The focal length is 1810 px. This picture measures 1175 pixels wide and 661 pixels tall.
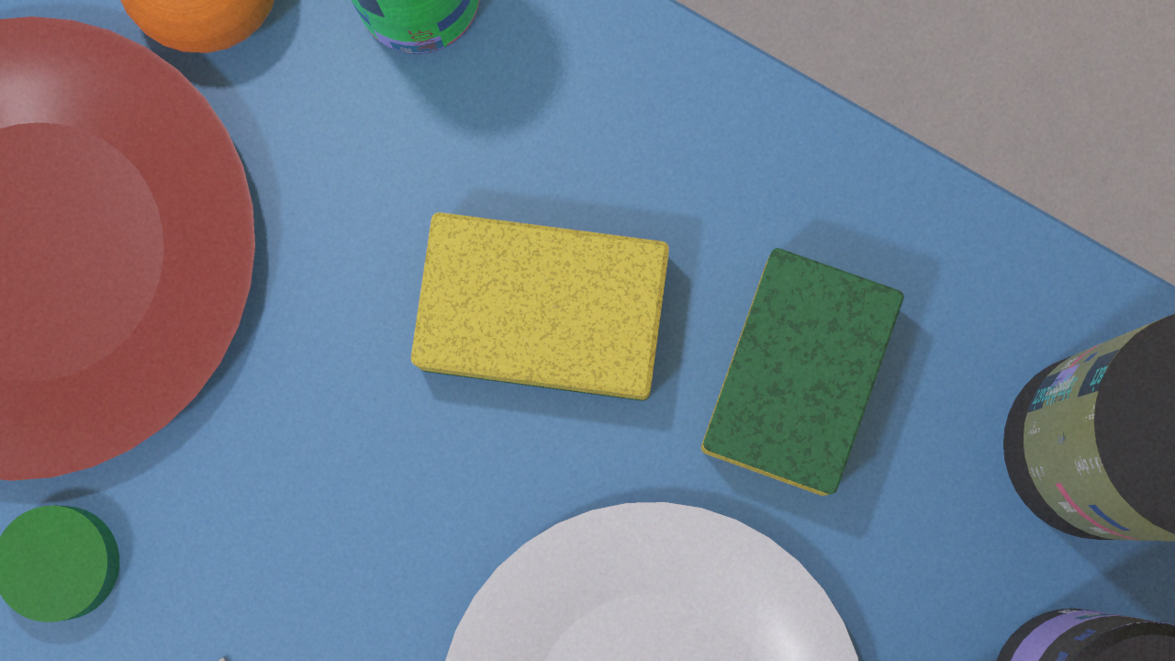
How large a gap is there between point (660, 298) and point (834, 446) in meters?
0.091

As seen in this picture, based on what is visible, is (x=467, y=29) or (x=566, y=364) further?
(x=467, y=29)

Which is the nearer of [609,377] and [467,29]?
[609,377]

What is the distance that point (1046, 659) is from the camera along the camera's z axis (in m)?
0.652

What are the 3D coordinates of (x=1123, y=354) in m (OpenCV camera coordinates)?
(0.173, 0.008, 0.585)

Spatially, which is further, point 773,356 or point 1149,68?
point 1149,68

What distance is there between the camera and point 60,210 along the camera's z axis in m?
0.762

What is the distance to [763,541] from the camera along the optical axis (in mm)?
728

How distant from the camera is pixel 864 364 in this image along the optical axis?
0.714 metres

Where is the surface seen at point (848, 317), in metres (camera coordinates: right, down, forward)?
(0.103, -0.005, 0.716)

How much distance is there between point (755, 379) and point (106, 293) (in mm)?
273

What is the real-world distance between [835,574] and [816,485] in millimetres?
51

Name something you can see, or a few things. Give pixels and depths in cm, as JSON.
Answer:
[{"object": "cap", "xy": [57, 563], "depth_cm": 73.2}]

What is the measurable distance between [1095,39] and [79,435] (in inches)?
43.81

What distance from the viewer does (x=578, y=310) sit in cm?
72.5

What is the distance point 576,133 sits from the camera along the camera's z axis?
2.505ft

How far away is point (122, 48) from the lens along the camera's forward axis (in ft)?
2.475

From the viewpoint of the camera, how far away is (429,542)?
29.38 inches
